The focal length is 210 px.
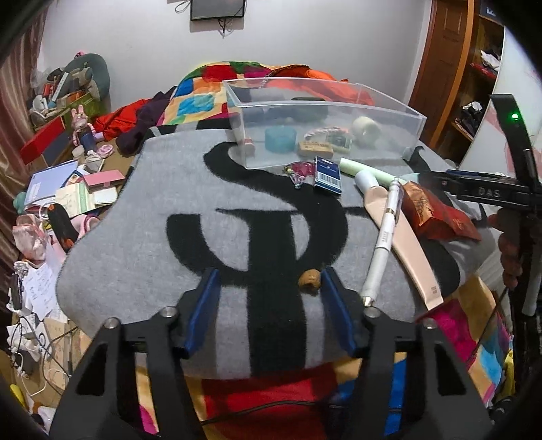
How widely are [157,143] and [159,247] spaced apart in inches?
6.96

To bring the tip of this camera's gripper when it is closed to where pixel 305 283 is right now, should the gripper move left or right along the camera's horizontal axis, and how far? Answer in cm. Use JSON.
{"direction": "right", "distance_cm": 2.0}

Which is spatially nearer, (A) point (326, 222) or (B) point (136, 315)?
(B) point (136, 315)

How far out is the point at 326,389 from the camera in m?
0.114

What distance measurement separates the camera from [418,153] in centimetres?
26.9

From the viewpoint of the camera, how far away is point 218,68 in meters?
0.706

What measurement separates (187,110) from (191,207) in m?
0.571

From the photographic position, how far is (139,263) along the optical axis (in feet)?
0.422

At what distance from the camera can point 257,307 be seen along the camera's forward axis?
11.2 cm

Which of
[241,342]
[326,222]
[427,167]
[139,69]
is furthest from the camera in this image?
[139,69]

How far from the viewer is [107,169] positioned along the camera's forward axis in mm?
642

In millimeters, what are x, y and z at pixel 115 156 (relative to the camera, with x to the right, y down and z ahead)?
(-691, -275, 700)

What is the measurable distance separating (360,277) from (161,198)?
0.181 metres

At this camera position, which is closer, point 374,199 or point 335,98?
point 374,199

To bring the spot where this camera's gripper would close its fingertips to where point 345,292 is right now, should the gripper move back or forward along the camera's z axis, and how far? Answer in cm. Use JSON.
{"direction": "back", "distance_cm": 3.9}

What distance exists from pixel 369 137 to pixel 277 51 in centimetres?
170.7

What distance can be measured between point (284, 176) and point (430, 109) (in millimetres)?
2396

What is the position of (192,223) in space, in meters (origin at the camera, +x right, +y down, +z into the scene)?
(-0.063, 0.004, 0.157)

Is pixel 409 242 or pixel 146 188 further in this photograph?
pixel 146 188

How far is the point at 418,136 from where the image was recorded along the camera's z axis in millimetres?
231

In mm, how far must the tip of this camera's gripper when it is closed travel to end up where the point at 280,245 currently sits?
22

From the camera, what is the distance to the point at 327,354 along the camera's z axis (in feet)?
0.334

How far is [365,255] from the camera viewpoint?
0.467 ft

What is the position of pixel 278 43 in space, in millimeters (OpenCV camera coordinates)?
(65, -1449, 1267)

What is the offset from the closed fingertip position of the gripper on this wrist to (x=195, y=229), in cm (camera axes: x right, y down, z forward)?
(-5.7, -2.6, 2.2)

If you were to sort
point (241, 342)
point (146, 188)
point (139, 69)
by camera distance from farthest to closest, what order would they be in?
point (139, 69), point (146, 188), point (241, 342)

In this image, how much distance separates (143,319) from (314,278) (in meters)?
0.109
